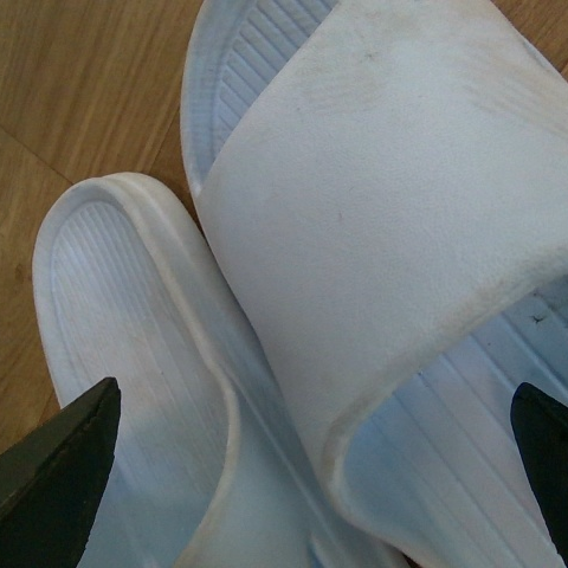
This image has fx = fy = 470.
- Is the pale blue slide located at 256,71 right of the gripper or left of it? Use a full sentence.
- Relative to the end effector, the pale blue slide located at 256,71 falls on the left.
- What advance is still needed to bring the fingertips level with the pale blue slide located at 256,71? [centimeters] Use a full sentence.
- Ignoring sideways offset, the pale blue slide located at 256,71 is ahead of the fingertips along the tool axis by 7.9 cm.
